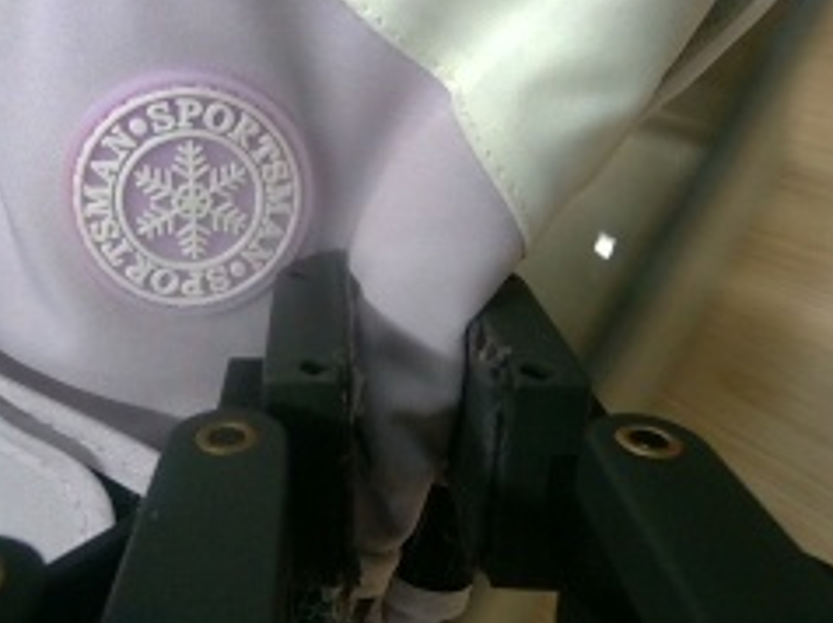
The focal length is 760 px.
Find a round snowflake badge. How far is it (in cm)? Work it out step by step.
Pixel: (190, 190)
Opposite edges: (79, 223), (299, 168)
Span in pixels = sqrt((299 - 79)**2 + (223 - 168)**2) = 227 px
Physical span ~ 2.7 cm
Depth = focal length * physical span / span in pixels = 760 * 2.7 / 227 = 9.0 cm
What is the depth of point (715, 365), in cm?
21.7
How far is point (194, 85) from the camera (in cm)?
8.6
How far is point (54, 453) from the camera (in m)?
0.093
